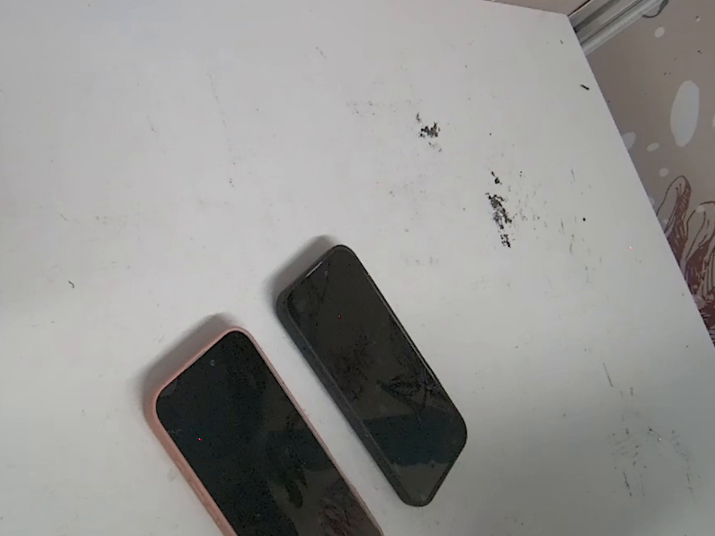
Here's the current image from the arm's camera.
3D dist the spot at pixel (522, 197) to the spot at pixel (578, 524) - 0.257 meters
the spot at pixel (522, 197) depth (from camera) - 0.551 meters
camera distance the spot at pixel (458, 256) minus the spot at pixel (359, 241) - 0.069 meters
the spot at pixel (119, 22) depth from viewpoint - 0.319 meters
